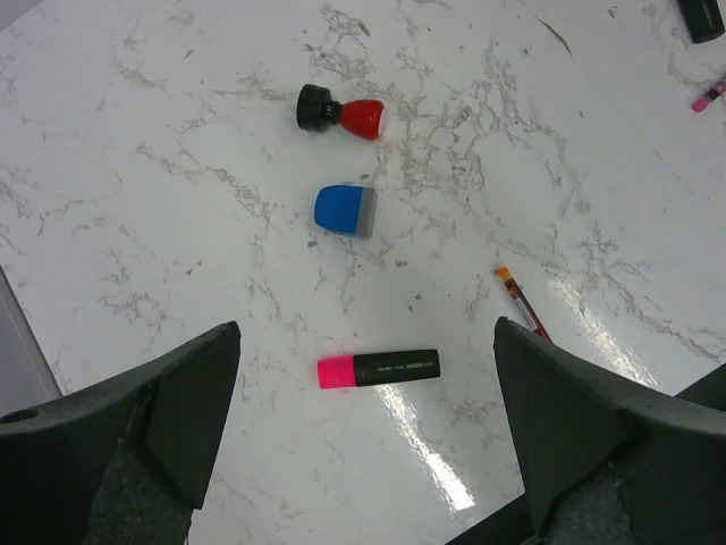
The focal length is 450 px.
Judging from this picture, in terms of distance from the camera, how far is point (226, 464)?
40.3cm

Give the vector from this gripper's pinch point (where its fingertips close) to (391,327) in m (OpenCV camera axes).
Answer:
(0.022, 0.029, 0.248)

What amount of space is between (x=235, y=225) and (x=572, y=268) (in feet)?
1.023

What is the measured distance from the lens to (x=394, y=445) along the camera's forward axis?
15.12 inches

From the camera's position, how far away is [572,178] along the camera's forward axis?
0.391m

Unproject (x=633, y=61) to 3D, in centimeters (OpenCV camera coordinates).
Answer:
(23.8, -19.1, 39.7)

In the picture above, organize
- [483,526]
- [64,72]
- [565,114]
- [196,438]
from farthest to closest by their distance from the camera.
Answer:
[64,72]
[565,114]
[483,526]
[196,438]

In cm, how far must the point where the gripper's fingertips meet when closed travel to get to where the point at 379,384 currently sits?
24.5

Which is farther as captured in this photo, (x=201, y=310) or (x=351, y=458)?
(x=201, y=310)

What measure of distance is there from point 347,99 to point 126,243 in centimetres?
26.4

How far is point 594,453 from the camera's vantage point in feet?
0.269

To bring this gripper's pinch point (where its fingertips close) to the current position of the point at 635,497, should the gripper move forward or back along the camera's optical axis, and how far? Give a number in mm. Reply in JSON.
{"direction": "back", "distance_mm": 80}

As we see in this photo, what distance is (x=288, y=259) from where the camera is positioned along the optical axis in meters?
0.419

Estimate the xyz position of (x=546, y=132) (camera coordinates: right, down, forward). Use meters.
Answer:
(0.160, -0.128, 0.400)

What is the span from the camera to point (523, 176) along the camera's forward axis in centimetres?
39.8

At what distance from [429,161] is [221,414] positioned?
1.087 ft

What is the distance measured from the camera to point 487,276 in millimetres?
391

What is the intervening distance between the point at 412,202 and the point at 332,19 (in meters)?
0.209

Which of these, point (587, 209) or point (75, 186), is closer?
point (587, 209)

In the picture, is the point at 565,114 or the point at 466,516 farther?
the point at 565,114

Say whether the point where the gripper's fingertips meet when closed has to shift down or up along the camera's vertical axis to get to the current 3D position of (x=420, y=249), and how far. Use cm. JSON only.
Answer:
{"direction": "up", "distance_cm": 4.1}

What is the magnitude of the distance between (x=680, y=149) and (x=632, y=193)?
56 millimetres

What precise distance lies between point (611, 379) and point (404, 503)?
1.093 ft

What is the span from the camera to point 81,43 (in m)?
0.487

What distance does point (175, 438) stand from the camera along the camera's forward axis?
0.101 metres

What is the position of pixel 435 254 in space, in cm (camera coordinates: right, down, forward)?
(5.9, -1.7, 40.0)

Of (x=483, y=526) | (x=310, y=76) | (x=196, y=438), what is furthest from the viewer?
(x=310, y=76)
